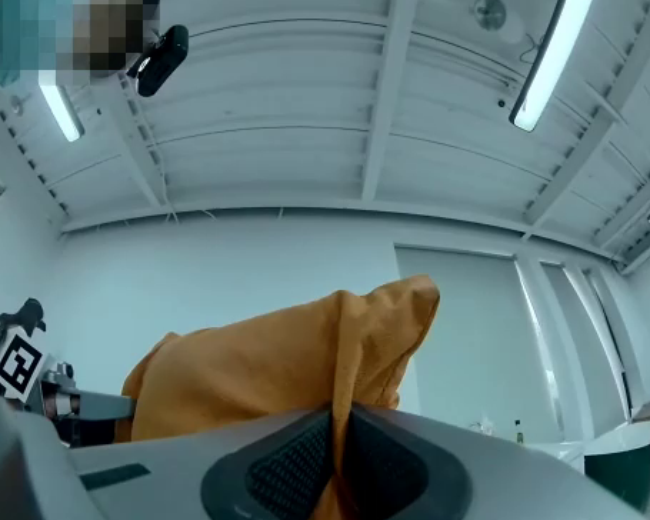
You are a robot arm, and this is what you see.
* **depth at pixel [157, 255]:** 166.6 cm
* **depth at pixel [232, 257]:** 163.7 cm
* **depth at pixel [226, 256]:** 164.5 cm
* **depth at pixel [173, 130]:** 146.9 cm
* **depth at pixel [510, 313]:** 156.0 cm
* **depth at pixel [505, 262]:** 197.0 cm
